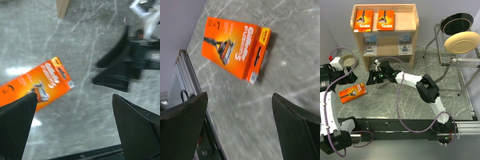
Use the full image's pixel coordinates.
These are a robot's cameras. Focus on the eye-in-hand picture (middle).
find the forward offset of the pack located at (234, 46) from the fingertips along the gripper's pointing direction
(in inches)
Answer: 5.3
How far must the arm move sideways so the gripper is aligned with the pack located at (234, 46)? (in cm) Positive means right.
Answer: -1.4
